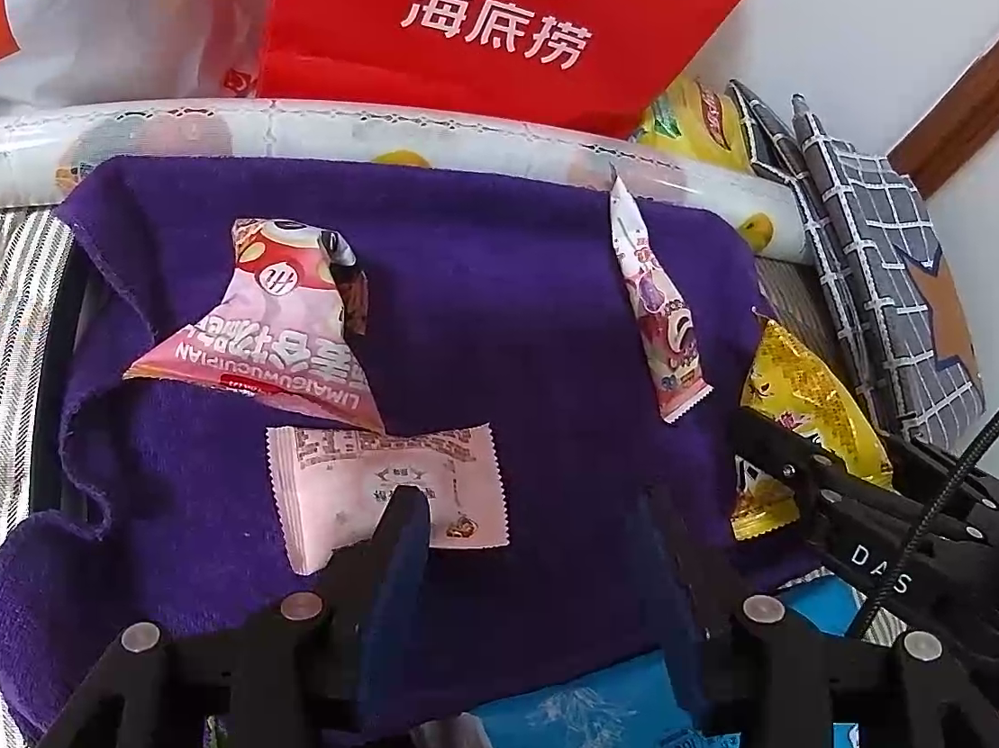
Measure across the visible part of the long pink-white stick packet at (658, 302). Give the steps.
Actual size ≈ 11.1 cm
Edge pixels: (626, 188), (688, 409)
Size in the image = √((688 − 626)² + (409 − 188)²) = 230 px
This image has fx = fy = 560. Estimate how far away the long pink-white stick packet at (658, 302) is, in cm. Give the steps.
Distance = focal length × actual size / size in the image = 560 × 11.1 / 230 = 27.0 cm
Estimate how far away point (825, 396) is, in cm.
19.5
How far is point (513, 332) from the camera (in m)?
0.245
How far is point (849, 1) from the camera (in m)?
0.360
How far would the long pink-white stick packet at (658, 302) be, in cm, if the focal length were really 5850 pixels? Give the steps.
Distance = focal length × actual size / size in the image = 5850 × 11.1 / 230 = 282.3 cm
